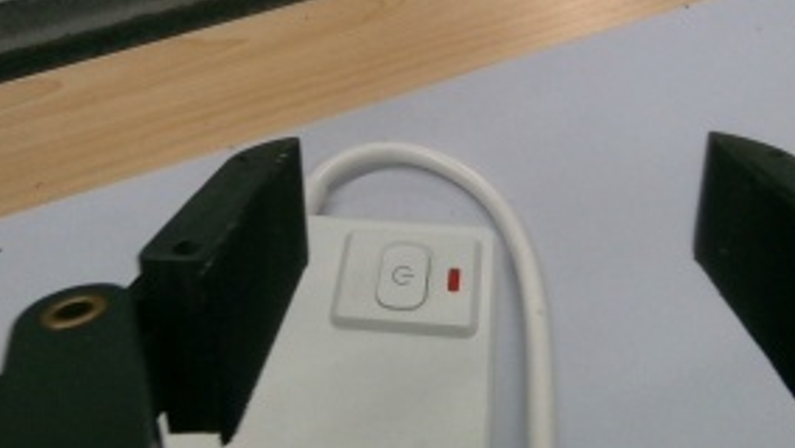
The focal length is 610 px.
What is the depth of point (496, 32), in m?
0.295
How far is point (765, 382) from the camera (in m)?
0.172
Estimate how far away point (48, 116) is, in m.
0.270
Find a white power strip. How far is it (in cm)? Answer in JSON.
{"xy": [370, 399], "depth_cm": 14.8}
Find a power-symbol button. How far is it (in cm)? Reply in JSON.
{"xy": [404, 256], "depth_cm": 16.9}
